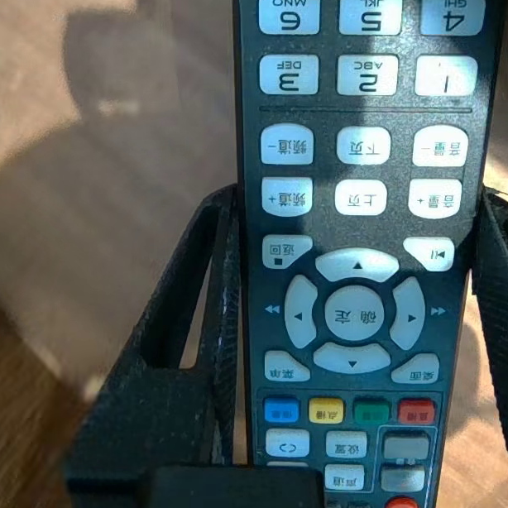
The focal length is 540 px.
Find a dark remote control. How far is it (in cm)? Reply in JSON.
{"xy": [364, 80], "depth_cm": 9.6}
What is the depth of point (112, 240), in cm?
15.8
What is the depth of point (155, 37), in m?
0.140
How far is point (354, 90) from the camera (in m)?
0.097
